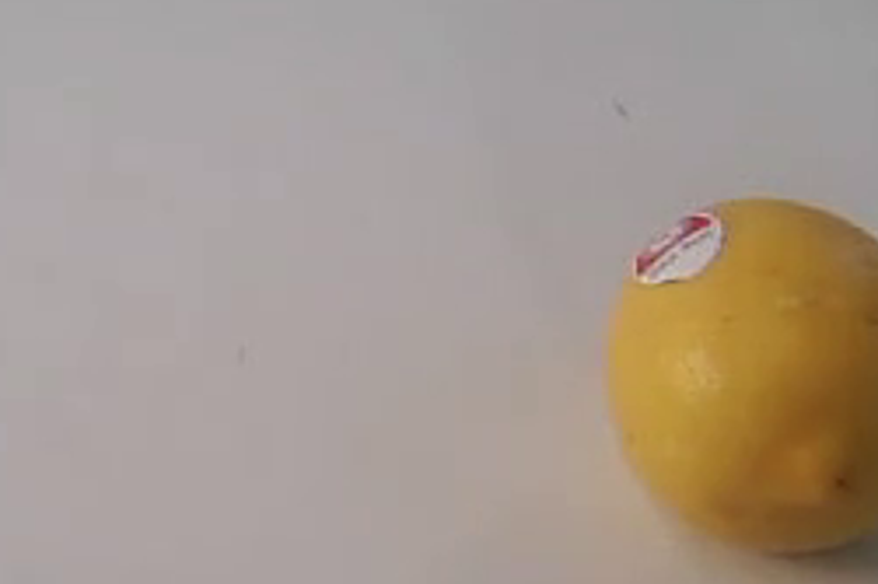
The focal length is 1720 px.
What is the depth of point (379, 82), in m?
0.415
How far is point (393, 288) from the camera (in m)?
0.356
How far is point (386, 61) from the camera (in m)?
0.422
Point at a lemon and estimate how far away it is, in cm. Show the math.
Location: (781, 375)
Opposite edges: (780, 201), (780, 550)
Size in pixels = 550 − 201 = 349 px
Physical size ≈ 5.8 cm
Distance from the camera = focal length × physical size ÷ size in pixels = 1720 × 5.8 ÷ 349 = 28.6 cm
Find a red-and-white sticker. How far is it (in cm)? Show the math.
Location: (687, 250)
Opposite edges: (645, 281), (721, 220)
Size in pixels = √((721 − 645)² + (281 − 220)²) = 97 px
Physical size ≈ 1.6 cm
Distance from the camera = focal length × physical size ÷ size in pixels = 1720 × 1.6 ÷ 97 = 28.4 cm
